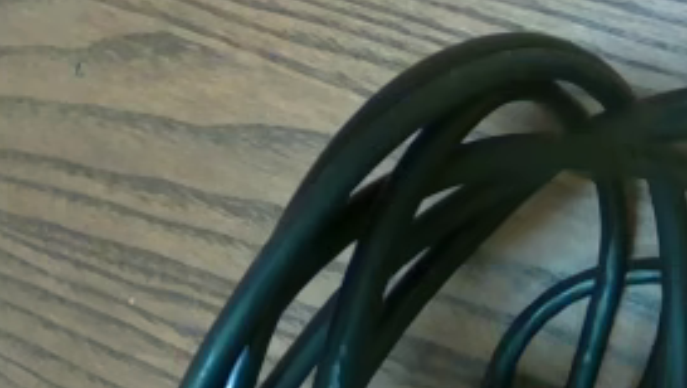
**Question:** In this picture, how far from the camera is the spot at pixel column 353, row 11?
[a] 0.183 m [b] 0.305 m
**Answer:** [a]

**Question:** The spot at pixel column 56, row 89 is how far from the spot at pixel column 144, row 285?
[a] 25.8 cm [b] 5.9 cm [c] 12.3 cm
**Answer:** [b]

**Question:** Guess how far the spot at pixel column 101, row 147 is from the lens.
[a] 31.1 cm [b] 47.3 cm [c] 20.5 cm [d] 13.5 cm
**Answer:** [c]

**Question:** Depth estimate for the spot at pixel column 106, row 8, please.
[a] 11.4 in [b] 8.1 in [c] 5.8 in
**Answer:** [b]

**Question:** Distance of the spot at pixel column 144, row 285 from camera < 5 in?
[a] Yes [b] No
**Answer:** [b]

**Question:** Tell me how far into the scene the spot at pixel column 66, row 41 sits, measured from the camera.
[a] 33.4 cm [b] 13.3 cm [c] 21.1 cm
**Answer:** [c]

